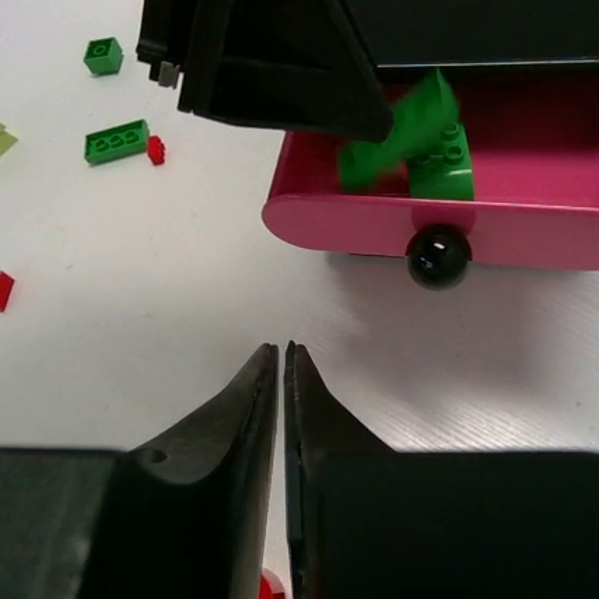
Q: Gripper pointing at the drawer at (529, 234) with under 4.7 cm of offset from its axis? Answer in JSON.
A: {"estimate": false}
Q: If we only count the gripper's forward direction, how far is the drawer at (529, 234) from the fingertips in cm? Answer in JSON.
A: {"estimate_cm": 9.5}
